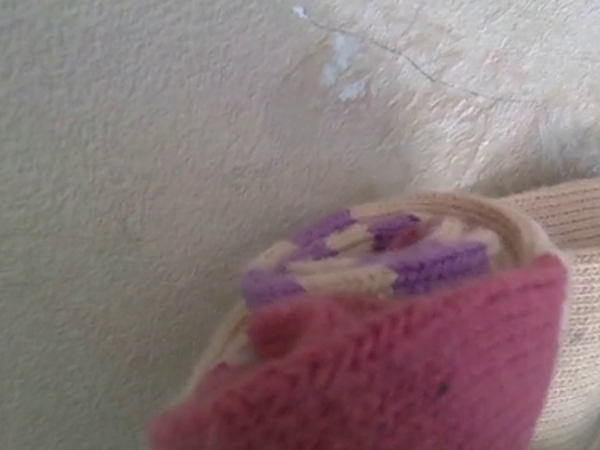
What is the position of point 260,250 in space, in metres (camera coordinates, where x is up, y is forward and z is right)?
(-0.004, 0.101, -0.006)

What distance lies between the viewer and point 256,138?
96mm

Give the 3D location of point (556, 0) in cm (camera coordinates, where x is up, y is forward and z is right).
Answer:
(4.5, 11.9, 5.1)

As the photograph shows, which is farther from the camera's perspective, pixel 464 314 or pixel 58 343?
pixel 58 343

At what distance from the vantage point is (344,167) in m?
0.10

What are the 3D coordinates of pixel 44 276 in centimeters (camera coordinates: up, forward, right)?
(-0.7, 8.7, -3.4)

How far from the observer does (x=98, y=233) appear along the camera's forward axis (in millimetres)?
89

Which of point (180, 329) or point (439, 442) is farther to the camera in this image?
point (180, 329)

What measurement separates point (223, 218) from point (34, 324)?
2.9 cm

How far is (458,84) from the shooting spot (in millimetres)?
112

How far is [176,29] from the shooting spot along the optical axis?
0.288 ft

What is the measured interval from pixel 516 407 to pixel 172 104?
0.06 meters

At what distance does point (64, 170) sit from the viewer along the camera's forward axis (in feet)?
0.28

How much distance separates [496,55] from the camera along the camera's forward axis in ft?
0.38

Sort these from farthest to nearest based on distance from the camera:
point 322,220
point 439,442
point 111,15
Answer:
1. point 322,220
2. point 111,15
3. point 439,442

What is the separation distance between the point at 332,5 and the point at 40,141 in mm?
47

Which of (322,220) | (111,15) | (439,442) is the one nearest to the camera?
(439,442)

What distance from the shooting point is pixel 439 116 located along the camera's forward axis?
0.11 meters

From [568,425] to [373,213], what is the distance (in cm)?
5.9

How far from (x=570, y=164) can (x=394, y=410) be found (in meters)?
0.09

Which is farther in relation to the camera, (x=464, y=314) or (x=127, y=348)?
(x=127, y=348)

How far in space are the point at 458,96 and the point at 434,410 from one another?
6.7 cm

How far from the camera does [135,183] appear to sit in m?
0.09
